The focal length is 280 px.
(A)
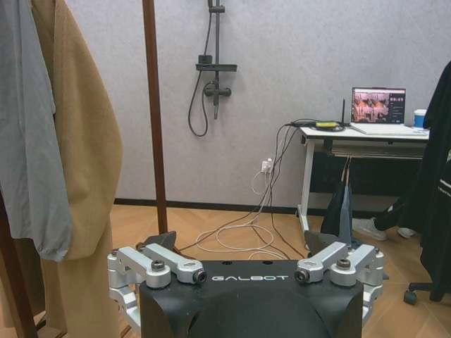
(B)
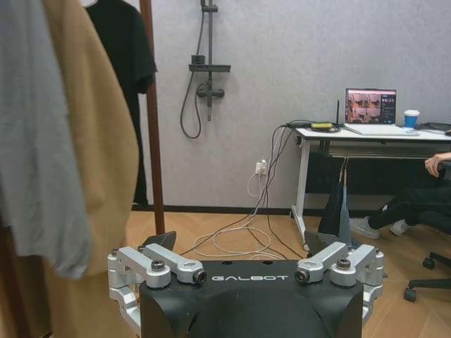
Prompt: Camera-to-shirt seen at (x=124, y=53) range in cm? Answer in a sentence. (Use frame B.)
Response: The shirt seen at (x=124, y=53) appears at a camera distance of 84 centimeters.

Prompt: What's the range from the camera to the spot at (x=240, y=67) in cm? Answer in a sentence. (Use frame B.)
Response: The camera's distance to the spot at (x=240, y=67) comes out to 192 centimeters.

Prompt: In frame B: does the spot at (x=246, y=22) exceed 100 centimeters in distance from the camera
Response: yes

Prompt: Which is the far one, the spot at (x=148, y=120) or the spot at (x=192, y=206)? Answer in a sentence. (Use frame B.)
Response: Depth comparison of the spot at (x=148, y=120) and the spot at (x=192, y=206): the farther is the spot at (x=192, y=206).

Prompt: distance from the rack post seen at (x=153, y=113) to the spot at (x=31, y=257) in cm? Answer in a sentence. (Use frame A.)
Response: The Euclidean distance from the rack post seen at (x=153, y=113) to the spot at (x=31, y=257) measures 75 centimeters.

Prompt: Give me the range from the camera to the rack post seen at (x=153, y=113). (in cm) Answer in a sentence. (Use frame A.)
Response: The camera is separated from the rack post seen at (x=153, y=113) by 130 centimeters.

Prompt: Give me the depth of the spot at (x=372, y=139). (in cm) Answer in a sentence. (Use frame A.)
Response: The range from the camera to the spot at (x=372, y=139) is 152 centimeters.

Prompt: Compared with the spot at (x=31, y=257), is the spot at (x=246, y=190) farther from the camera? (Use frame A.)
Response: yes

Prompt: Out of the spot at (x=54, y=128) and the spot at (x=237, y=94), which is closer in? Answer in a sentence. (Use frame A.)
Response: Of the spot at (x=54, y=128) and the spot at (x=237, y=94), the shallower in depth is the spot at (x=54, y=128).

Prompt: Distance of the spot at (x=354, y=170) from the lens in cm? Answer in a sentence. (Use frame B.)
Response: The depth of the spot at (x=354, y=170) is 191 centimeters.

